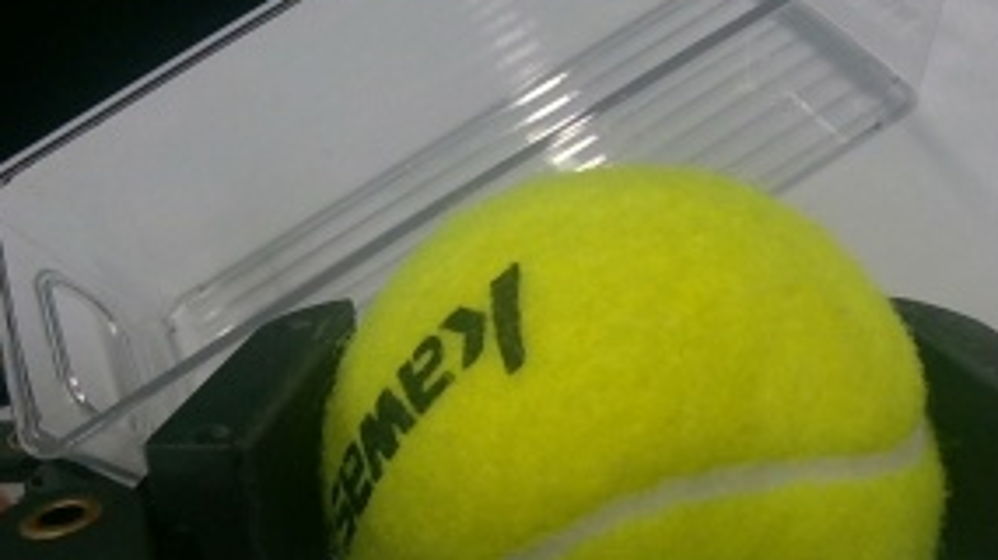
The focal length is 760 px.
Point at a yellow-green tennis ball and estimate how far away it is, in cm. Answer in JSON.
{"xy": [635, 474], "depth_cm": 6.1}
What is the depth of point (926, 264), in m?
0.217
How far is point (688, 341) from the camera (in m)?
0.064
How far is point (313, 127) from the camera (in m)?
0.297
